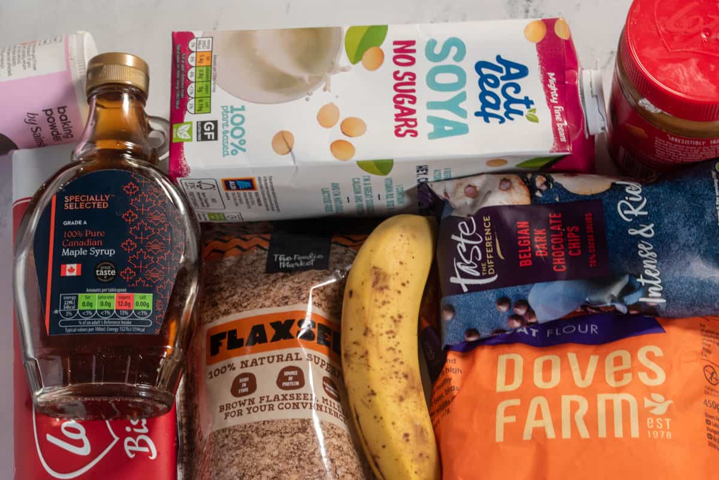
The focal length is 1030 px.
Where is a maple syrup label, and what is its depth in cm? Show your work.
Pixel: (108, 255)
Endpoints: (87, 332), (128, 171)
Size in the image = √((128 − 87)² + (332 − 171)²) = 166 px
Actual size ≈ 8.0 cm
Depth = focal length × actual size ÷ size in the image = 1030 × 8.0 ÷ 166 = 49.6 cm
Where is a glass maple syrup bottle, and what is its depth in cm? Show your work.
Pixel: (108, 263)
Endpoints: (100, 416), (120, 53)
Size in the image = √((120 − 100)² + (416 − 53)²) = 364 px
Actual size ≈ 17.5 cm
Depth = focal length × actual size ÷ size in the image = 1030 × 17.5 ÷ 364 = 49.5 cm
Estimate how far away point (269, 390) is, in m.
0.508
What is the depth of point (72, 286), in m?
0.493
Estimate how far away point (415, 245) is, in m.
0.533
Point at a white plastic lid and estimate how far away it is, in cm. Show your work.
Pixel: (80, 64)
Endpoints: (80, 32), (82, 117)
Size in the image = √((82 − 80)² + (117 − 32)²) = 85 px
Actual size ≈ 4.4 cm
Depth = focal length × actual size ÷ size in the image = 1030 × 4.4 ÷ 85 = 53.3 cm
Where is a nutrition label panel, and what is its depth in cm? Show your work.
Pixel: (105, 311)
Endpoints: (58, 311), (151, 310)
Size in the image = √((151 − 58)² + (311 − 310)²) = 93 px
Actual size ≈ 4.4 cm
Depth = focal length × actual size ÷ size in the image = 1030 × 4.4 ÷ 93 = 48.7 cm
